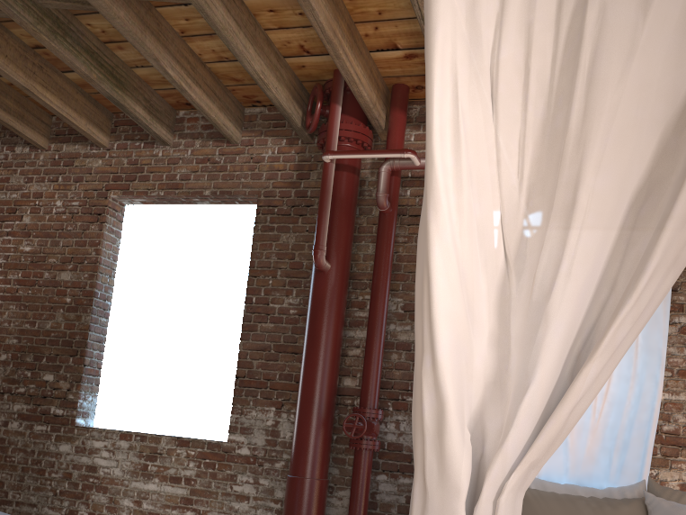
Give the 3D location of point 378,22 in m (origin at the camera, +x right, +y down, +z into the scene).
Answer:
(0.20, -1.37, 4.82)

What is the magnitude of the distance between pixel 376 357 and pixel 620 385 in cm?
184

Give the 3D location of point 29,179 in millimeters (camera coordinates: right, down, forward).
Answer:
(-2587, -633, 6630)

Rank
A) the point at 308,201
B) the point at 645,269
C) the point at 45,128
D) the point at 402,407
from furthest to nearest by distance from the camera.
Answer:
the point at 45,128
the point at 308,201
the point at 402,407
the point at 645,269

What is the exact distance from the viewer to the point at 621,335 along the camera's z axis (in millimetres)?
1514

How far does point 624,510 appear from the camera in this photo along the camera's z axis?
323 centimetres

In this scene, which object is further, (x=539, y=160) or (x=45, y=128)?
(x=45, y=128)

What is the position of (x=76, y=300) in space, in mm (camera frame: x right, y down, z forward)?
(-2076, 336, 6191)

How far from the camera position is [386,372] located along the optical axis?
526cm

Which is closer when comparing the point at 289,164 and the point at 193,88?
the point at 193,88

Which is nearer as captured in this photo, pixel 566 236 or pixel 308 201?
pixel 566 236

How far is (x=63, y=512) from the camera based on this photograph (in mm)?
5771

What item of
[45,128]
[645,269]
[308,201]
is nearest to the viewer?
[645,269]

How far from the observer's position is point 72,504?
227 inches

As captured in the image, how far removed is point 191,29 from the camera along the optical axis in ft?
16.9

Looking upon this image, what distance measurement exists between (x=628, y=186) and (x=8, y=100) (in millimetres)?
5696

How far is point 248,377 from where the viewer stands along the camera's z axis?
5564 millimetres

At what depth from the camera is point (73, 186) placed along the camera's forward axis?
6474 millimetres

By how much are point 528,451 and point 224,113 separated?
185 inches

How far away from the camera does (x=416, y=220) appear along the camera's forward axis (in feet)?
17.9

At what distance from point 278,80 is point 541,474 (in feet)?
9.95

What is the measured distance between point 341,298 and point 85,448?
232 cm

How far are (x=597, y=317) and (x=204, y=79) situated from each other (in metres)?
4.39
